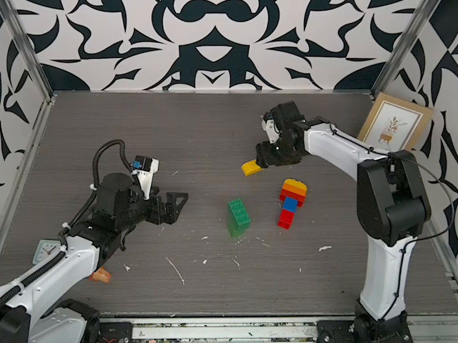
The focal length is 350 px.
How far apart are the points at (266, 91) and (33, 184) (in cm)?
82.7
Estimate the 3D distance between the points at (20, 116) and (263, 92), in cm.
82.4
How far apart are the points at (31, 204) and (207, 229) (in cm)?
48.7
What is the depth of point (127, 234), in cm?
77.0
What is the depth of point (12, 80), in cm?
105.9
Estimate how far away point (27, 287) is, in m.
0.474
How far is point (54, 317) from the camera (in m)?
0.607
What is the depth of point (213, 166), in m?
1.035
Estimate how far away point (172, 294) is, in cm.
81.9
